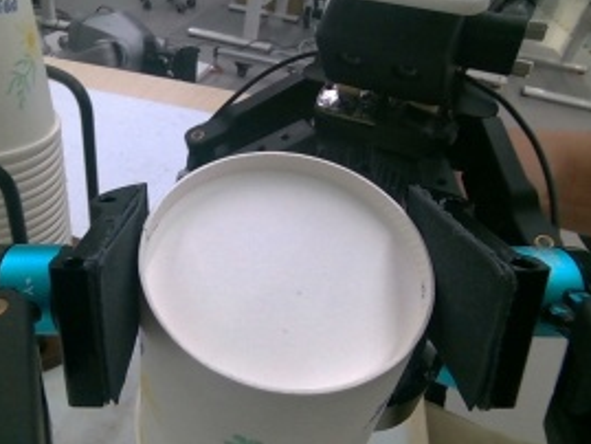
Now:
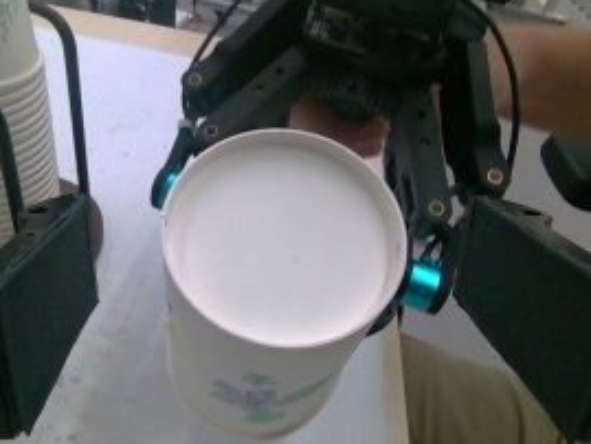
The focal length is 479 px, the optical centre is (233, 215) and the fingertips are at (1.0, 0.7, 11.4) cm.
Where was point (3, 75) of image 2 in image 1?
[17, 143]
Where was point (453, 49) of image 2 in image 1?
[466, 124]
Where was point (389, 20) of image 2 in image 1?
[395, 91]
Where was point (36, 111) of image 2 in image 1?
[49, 176]
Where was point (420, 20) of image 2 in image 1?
[424, 86]
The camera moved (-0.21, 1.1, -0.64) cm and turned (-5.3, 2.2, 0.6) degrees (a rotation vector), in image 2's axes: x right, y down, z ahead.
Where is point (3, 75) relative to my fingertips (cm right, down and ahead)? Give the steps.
Same point in image 1: (17, 143)
Lens distortion: small
Corrected for the turn = (17, 143) rotated by (5.3, -2.2, -0.6) degrees = (-11, 98)
Shift in y = 98 - 75 = 23 px
Pixels from centre = 98 - 215 = -117 px
Depth = (focal length * move down - pixels from centre * move ahead) / shift = (479 * 1.1 - (-117) * (-0.64)) / 23 = (526.9 - 74.88) / 23 = 452.02 / 23 = 19.7 cm
Right of the camera = (x - centre x) * depth / focal length = (3 - 233) * 19.7 / 479 = -9.5 cm
Down from the camera = (y - centre y) * depth / focal length = (75 - 215) * 19.7 / 479 = -5.8 cm
From the fingertips = (right, down, depth) - fingertips = (-9.5, -5.8, 19.7) - (1.0, 0.7, 11.4) = (-10.5, -6.5, 8.3) cm
Between the fingers? no
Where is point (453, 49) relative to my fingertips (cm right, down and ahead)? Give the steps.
Same point in image 1: (466, 124)
Lens distortion: small
Corrected for the turn = (466, 124) rotated by (5.3, -2.2, -0.6) degrees = (447, 77)
Shift in y = 77 - 49 = 28 px
Pixels from centre = 77 - 215 = -138 px
Depth = (focal length * move down - pixels from centre * move ahead) / shift = (479 * 1.1 - (-138) * (-0.64)) / 28 = (526.9 - 88.32) / 28 = 438.58 / 28 = 15.7 cm
Right of the camera = (x - centre x) * depth / focal length = (453 - 233) * 15.7 / 479 = 7.2 cm
Down from the camera = (y - centre y) * depth / focal length = (49 - 215) * 15.7 / 479 = -5.4 cm
From the fingertips = (right, down, depth) - fingertips = (7.2, -5.4, 15.7) - (1.0, 0.7, 11.4) = (6.2, -6.1, 4.3) cm
Between the fingers? no
